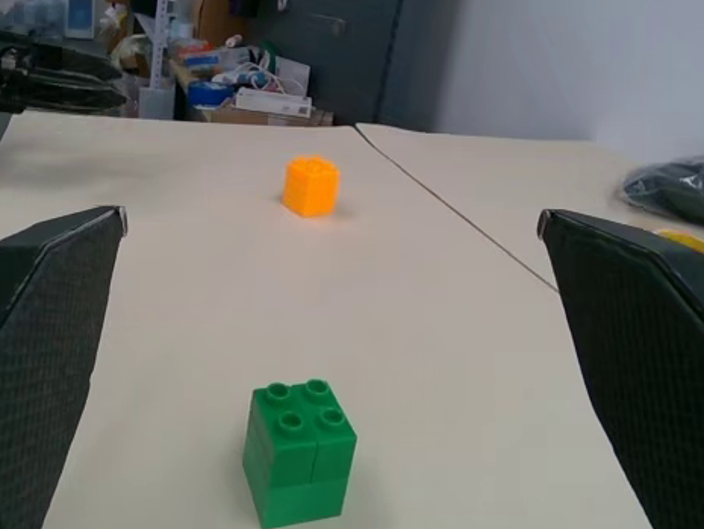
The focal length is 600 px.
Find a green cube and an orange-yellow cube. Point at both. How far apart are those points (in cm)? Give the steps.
Green cube: at (299, 446), depth ≈ 20.1 cm
Orange-yellow cube: at (309, 185), depth ≈ 46.8 cm
Difference in the image plane ≈ 8.7 cm
Depth difference = 46.8 − 20.1 = 26.7 cm
Straight-line distance = √(difference in the image plane² + depth difference²) = √(8.7² + 26.7²) = 28.1 cm
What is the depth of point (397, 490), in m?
0.237
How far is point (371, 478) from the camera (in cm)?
24.1
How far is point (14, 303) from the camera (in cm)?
6.4
